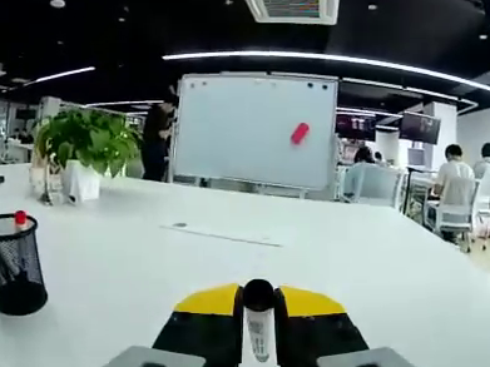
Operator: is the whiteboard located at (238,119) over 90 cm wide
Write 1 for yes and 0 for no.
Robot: 0
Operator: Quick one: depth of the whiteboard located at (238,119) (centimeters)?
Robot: Around 145.1 cm.
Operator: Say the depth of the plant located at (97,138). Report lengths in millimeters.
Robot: Around 679 mm.
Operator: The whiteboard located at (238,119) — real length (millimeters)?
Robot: Around 896 mm.
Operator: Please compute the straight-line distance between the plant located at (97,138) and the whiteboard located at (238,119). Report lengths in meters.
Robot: Around 0.884 m.
